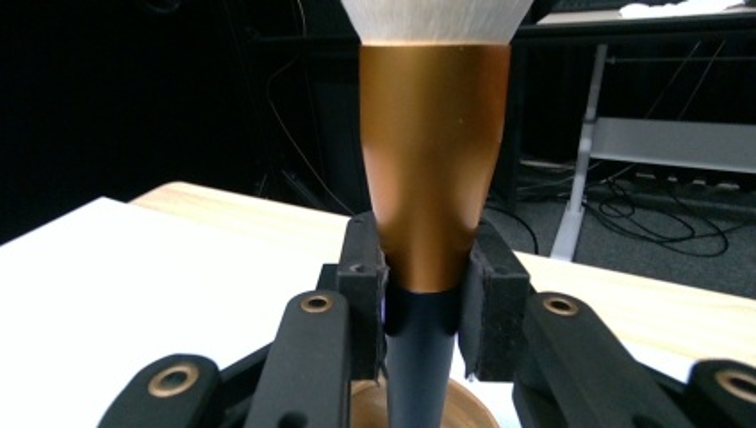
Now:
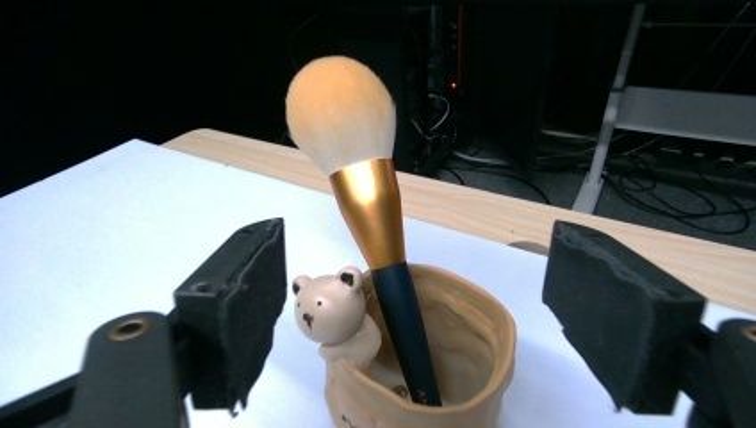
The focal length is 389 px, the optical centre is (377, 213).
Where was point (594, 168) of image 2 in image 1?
[574, 197]
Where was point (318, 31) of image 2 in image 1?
[295, 75]
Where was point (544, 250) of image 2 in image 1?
hidden
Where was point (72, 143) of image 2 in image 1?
[39, 198]
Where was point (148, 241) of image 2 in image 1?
[108, 316]
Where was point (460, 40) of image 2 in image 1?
hidden
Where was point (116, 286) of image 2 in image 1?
[67, 373]
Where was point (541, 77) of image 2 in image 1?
[515, 112]
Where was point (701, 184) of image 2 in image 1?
[678, 208]
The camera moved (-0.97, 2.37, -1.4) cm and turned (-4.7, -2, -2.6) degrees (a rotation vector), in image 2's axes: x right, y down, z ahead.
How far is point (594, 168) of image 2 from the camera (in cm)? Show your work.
Match in image 1: (574, 197)
Lens distortion: small
With the camera's turn undone = (574, 197) rotated by (4.7, 2, 2.6) degrees = (594, 174)
Disparity in y = 174 - 168 = 6 px, too small to triangulate
Depth by eye ≈ 143.1 cm
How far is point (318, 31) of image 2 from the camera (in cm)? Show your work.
Match in image 1: (295, 75)
Lens distortion: small
With the camera's turn undone = (295, 75) rotated by (4.7, 2, 2.6) degrees = (314, 36)
Disparity in y = 36 - 31 = 5 px, too small to triangulate
Depth by eye ≈ 125.7 cm
